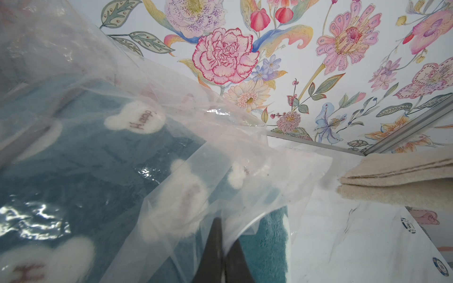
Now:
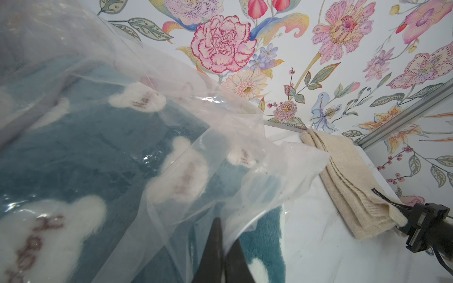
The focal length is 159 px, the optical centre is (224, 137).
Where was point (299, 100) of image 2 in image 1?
[302, 110]
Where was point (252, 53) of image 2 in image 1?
[254, 65]
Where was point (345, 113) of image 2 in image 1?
[350, 123]
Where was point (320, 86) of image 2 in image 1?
[325, 97]
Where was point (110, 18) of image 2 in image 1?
[112, 32]
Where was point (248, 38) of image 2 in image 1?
[251, 50]
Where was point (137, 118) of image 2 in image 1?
[134, 142]
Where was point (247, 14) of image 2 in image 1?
[249, 26]
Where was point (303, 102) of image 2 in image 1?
[307, 112]
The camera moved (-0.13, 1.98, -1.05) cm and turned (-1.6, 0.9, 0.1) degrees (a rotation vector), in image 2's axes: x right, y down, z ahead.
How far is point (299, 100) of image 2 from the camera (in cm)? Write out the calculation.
Match in image 1: (302, 110)
Lens distortion: small
Corrected for the turn = (302, 110) rotated by (1.6, -0.9, -0.1) degrees = (299, 105)
Disparity in y = 105 - 100 = 5 px, too small to triangulate
Estimated depth: about 54.3 cm
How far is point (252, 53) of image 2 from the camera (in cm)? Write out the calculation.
Match in image 1: (254, 65)
Lens distortion: small, but non-square pixels can throw off triangulation
Estimated depth: about 41.4 cm
